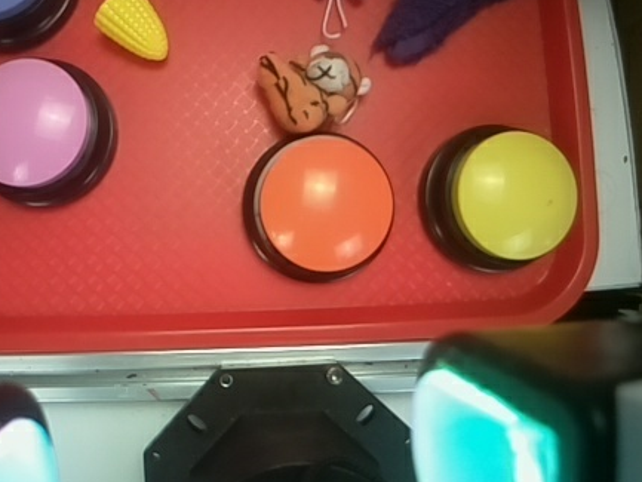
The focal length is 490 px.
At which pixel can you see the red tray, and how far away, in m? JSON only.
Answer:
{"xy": [187, 275], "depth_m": 0.277}

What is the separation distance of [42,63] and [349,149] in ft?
0.553

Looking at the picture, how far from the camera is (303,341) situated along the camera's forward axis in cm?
27.9

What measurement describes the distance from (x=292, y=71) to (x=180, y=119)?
71mm

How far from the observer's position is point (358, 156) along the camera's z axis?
0.266 m

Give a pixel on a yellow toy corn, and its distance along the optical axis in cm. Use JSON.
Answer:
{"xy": [131, 21], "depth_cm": 26.0}

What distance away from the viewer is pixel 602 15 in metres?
0.338

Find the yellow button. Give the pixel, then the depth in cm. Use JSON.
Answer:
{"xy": [515, 193], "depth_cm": 27.7}

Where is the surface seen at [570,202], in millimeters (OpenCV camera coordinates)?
(136, -21, 284)

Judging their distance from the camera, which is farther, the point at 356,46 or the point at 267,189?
the point at 356,46

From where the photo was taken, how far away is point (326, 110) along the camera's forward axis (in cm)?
26.8

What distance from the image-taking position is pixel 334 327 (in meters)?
0.283

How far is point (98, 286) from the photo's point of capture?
26.7 centimetres

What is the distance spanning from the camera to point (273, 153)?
268 millimetres

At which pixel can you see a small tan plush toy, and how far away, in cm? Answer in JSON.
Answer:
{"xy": [309, 88], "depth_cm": 26.7}

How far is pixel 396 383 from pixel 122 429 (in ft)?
0.532

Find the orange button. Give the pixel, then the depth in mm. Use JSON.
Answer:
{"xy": [322, 203], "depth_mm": 262}

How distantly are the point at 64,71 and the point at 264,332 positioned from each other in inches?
6.99

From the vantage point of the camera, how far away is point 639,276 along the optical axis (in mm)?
336

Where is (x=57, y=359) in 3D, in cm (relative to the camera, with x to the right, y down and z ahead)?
(-15.1, 6.9, 26.2)

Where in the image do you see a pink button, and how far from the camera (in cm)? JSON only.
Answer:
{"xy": [31, 125], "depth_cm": 22.9}
